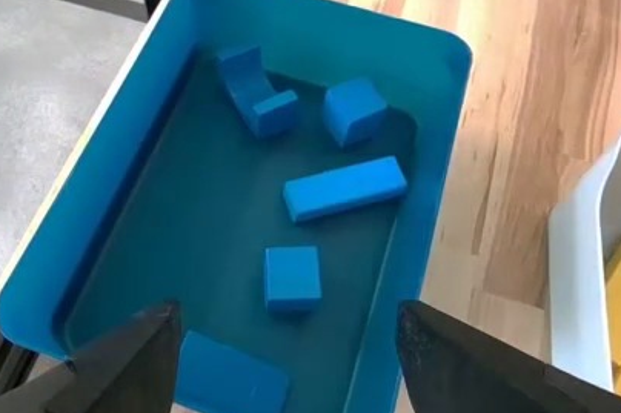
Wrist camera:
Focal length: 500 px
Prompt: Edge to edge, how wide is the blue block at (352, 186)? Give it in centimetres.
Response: Approx. 2.6 cm.

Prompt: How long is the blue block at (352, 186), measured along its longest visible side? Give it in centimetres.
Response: Approx. 7.7 cm.

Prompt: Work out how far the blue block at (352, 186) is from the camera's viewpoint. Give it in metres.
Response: Approx. 0.312 m.

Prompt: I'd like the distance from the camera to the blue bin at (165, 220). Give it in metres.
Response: Approx. 0.318 m.

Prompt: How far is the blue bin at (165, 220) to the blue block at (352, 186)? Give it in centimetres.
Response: Approx. 12.0 cm.

